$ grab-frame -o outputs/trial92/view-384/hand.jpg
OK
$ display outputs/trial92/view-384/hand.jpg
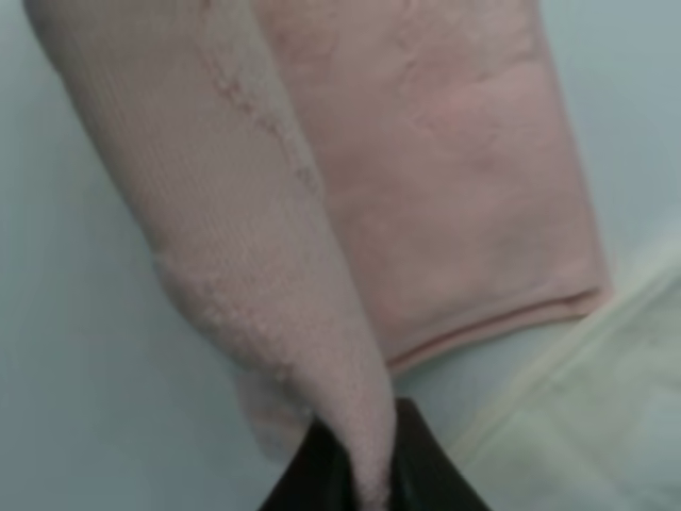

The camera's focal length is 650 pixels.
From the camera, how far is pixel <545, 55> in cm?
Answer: 20.9
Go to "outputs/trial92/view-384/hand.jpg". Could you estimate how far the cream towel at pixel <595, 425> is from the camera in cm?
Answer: 21.8
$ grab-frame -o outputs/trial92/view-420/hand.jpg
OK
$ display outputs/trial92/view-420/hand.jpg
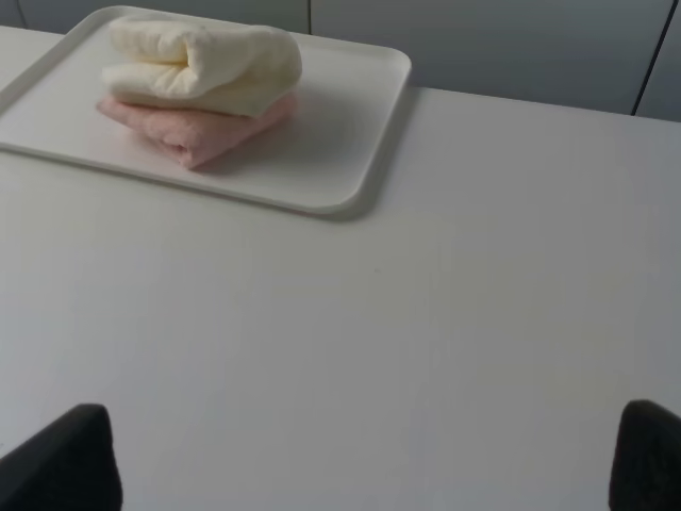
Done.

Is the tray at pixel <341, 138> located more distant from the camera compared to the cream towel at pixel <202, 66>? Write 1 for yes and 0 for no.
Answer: 1
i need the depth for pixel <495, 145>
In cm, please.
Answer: 59.1
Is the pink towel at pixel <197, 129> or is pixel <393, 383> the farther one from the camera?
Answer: pink towel at pixel <197, 129>
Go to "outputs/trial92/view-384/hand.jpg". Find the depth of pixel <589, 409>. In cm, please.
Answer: 21.8
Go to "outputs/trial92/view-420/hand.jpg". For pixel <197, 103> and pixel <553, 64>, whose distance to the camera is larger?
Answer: pixel <553, 64>
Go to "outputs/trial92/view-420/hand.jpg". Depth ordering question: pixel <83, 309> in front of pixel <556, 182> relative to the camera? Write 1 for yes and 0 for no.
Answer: 1
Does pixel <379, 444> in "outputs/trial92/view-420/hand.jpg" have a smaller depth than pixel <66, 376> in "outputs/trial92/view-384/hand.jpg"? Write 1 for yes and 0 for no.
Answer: 0
